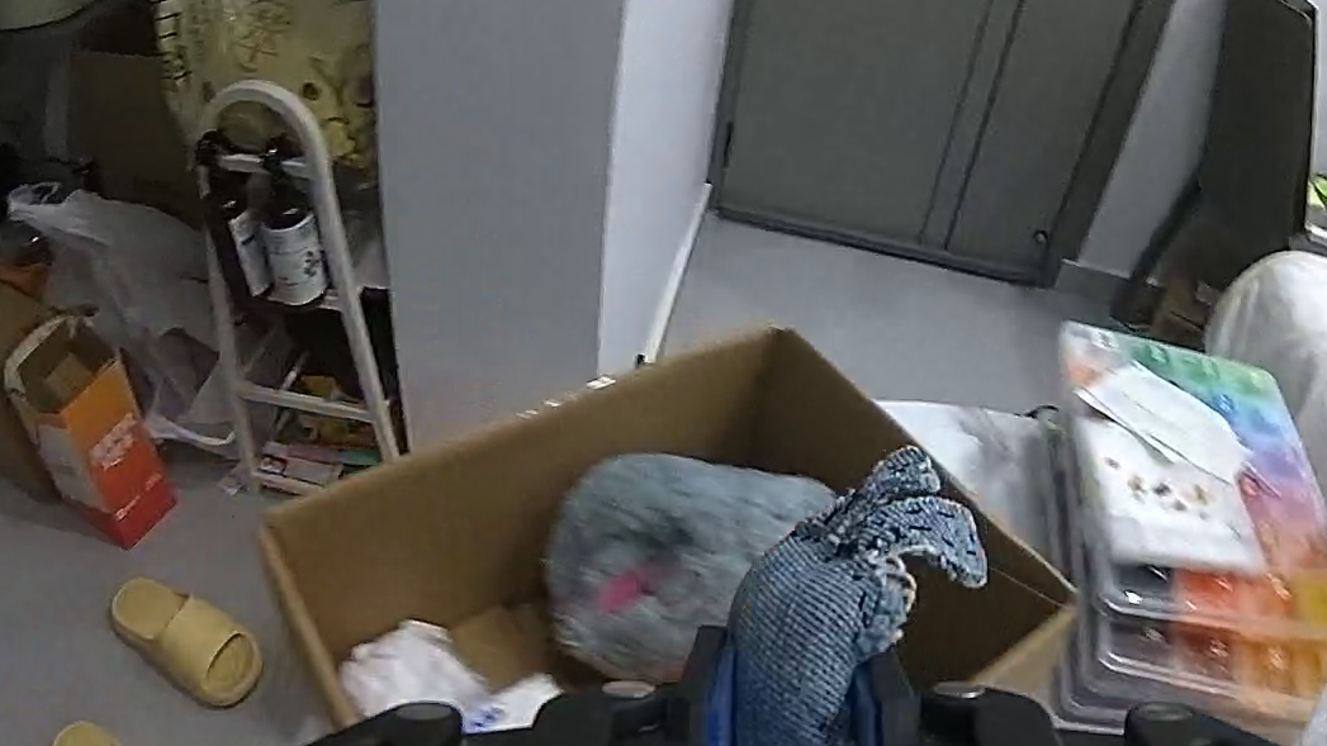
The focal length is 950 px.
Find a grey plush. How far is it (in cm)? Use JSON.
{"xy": [653, 547], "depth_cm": 29.8}
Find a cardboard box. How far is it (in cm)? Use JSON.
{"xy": [69, 381], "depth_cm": 94.2}
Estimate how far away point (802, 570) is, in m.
0.14
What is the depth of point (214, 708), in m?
0.95
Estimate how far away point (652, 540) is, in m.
0.30
